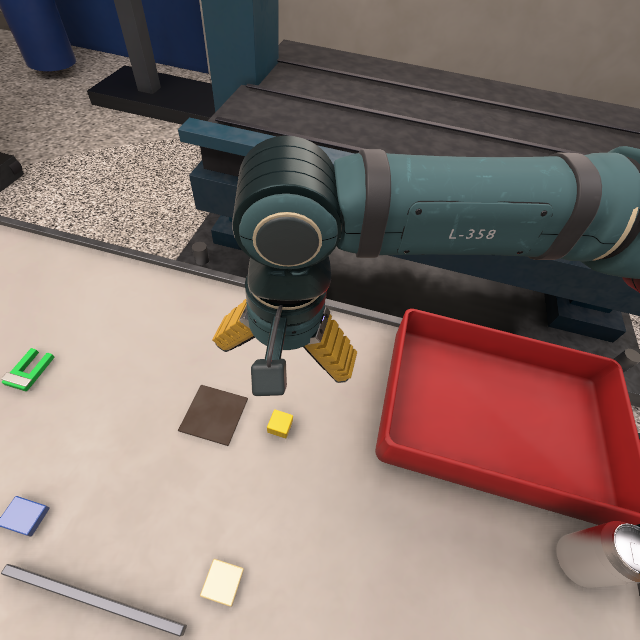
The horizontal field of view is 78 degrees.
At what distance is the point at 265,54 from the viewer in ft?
4.795

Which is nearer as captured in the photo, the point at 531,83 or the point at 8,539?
the point at 8,539

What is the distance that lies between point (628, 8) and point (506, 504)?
132.99 inches

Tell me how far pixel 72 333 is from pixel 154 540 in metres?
0.420

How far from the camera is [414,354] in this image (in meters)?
0.778

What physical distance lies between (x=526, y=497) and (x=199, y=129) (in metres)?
1.240

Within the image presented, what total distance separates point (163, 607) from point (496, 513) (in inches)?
19.63

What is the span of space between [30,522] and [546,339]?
194.6cm

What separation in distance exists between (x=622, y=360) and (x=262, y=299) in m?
1.958

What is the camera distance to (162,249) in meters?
2.100

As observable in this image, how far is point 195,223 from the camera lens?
224.5 centimetres

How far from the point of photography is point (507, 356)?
0.782m

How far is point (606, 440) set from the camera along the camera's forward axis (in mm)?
693

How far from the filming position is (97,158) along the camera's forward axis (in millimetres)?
2543

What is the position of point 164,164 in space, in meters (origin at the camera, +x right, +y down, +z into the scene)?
(-1.012, -1.012, 2.563)

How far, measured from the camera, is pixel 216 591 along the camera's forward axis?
52.2 centimetres

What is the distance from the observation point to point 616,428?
2.218 ft

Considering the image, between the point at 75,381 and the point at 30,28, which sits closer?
the point at 75,381

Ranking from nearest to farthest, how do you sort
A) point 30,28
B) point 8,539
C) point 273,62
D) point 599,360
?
point 8,539 < point 599,360 < point 273,62 < point 30,28

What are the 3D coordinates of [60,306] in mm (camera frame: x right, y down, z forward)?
(-519, -27, 788)

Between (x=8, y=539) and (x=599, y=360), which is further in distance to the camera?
(x=599, y=360)

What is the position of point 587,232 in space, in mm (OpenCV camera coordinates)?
(180, -59, 265)

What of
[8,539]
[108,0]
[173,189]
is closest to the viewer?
[8,539]
